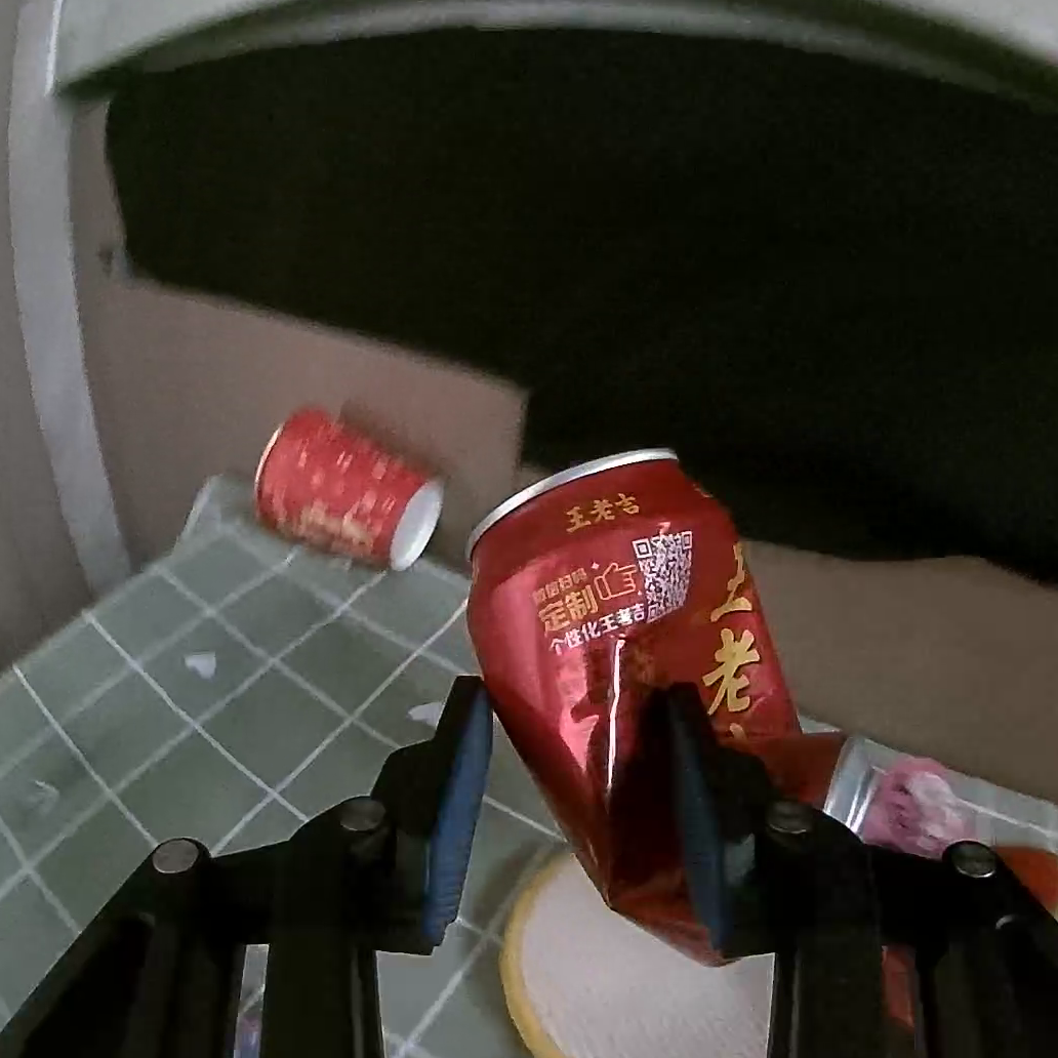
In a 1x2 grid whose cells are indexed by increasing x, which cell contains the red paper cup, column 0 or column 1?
Column 0.

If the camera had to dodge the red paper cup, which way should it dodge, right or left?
Right.

